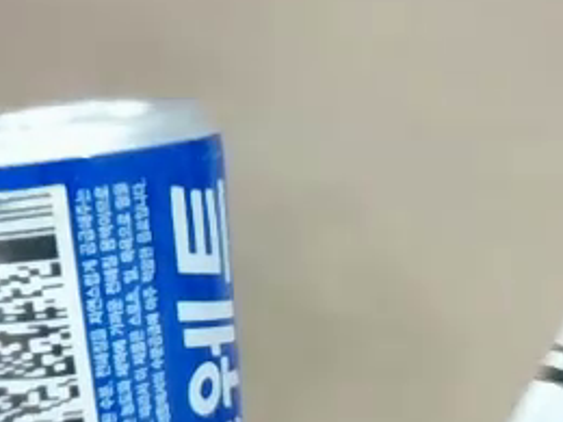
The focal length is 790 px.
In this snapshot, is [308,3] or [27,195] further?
[308,3]

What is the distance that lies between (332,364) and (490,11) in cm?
25.2

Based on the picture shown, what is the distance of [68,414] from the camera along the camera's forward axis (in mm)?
99

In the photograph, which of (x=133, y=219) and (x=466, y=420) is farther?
(x=466, y=420)

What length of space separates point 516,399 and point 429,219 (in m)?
0.129

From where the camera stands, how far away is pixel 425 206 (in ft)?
1.626

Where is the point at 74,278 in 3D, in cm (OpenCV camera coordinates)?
(-2.6, 0.8, 9.7)

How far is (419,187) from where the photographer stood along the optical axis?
496mm

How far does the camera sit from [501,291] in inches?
19.42

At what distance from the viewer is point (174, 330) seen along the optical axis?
0.104 m

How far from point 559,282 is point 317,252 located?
16.1cm

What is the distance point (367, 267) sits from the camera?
19.46 inches

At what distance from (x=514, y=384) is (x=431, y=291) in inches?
3.25

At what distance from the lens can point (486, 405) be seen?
1.607ft

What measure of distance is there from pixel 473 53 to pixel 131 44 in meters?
0.222

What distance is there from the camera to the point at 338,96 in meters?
0.498

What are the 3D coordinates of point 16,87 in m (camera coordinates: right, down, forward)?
(-0.174, -0.085, 0.499)

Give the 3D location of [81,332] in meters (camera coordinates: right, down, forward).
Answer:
(-0.026, 0.016, 0.098)

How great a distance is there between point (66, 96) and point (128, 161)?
425 millimetres

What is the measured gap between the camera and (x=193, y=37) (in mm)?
500

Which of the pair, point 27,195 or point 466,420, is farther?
point 466,420
